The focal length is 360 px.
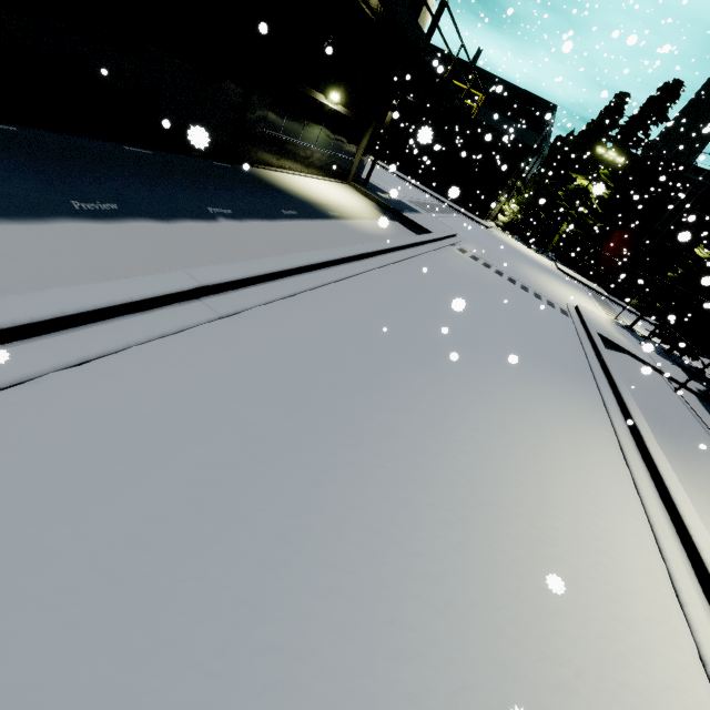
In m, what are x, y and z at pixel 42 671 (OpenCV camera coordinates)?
(-1.55, 1.57, 1.76)

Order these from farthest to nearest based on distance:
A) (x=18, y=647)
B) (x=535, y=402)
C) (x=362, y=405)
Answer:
(x=535, y=402)
(x=362, y=405)
(x=18, y=647)

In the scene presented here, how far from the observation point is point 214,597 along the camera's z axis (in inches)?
90.4

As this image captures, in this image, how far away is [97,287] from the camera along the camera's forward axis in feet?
11.9

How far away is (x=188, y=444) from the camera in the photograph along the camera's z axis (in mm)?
3051

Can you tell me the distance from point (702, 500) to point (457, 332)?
6075 millimetres

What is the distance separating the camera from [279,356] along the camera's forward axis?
453cm

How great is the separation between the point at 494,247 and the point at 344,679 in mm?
26294

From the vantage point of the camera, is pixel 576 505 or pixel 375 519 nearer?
pixel 375 519

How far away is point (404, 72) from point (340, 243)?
10.5 metres

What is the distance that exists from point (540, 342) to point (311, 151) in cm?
1098

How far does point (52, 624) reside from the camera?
1893mm

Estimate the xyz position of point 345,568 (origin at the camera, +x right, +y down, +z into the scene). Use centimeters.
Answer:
(-7, 169, 281)

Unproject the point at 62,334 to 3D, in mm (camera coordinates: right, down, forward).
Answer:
(-2694, -189, 3271)

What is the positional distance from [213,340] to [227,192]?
226 inches

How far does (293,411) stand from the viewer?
3904mm

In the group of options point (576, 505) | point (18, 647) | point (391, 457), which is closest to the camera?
point (18, 647)

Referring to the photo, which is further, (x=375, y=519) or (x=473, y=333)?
(x=473, y=333)

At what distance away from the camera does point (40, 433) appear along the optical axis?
260 cm

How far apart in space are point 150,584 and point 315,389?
97.9 inches

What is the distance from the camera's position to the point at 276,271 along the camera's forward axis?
5.89 m

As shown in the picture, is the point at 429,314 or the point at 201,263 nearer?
the point at 201,263

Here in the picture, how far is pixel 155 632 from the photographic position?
2043mm
